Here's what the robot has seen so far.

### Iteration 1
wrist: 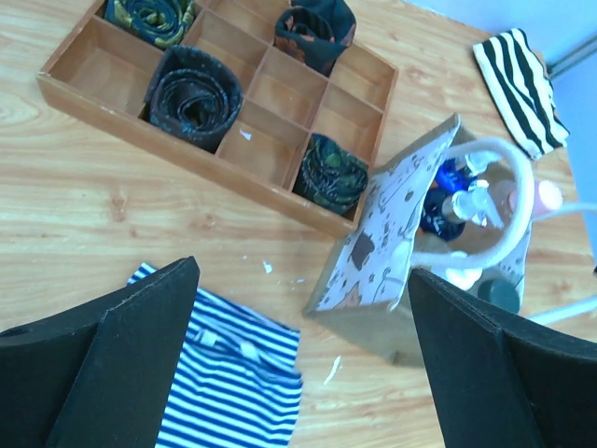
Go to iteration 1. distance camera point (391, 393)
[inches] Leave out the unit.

17.0

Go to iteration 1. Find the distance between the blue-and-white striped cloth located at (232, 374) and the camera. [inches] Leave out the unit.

13.8


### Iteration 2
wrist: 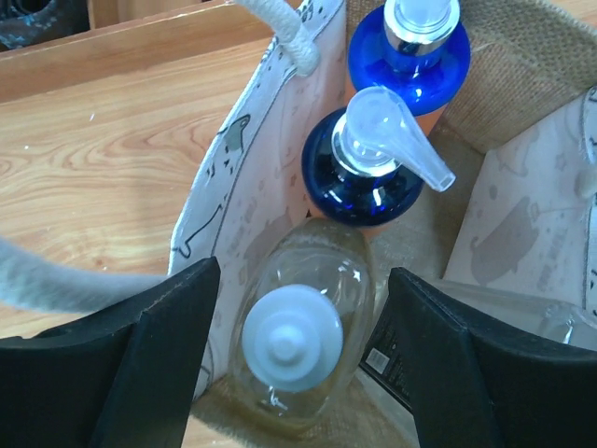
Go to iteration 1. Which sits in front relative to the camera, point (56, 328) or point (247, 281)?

point (56, 328)

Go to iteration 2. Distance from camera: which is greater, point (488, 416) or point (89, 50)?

point (89, 50)


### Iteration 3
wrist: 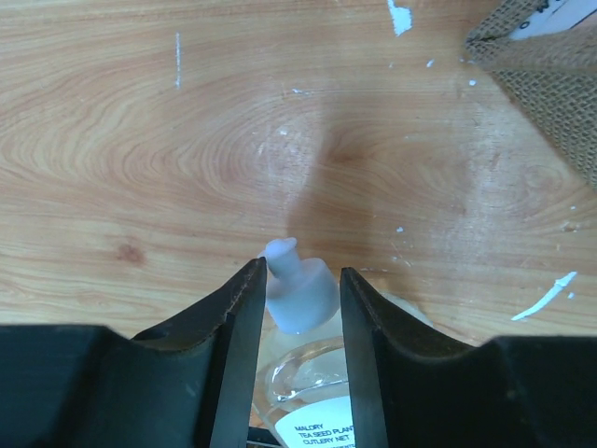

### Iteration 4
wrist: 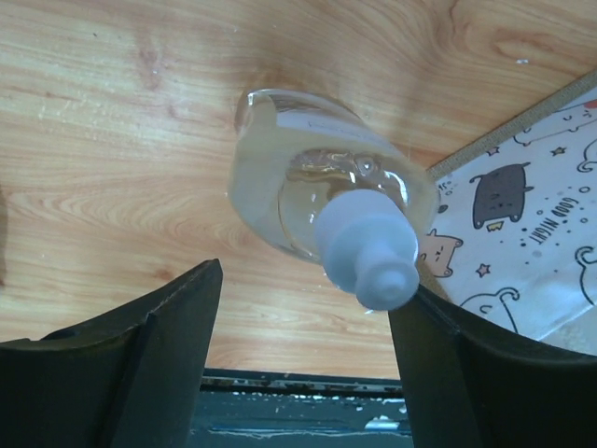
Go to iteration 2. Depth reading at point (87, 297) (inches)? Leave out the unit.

3.4

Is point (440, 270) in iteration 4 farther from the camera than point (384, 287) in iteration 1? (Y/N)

N.

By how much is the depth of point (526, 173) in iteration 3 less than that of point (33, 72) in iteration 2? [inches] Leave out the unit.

5.9

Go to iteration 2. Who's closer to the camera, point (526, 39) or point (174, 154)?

point (526, 39)

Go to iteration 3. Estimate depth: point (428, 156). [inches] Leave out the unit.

6.0

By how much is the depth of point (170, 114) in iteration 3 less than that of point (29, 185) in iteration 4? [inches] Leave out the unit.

3.8

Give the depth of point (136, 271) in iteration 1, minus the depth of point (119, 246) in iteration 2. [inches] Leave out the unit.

1.9

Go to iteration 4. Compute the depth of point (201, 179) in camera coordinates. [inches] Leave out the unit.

11.0

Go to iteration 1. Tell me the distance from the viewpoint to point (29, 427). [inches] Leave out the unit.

2.6

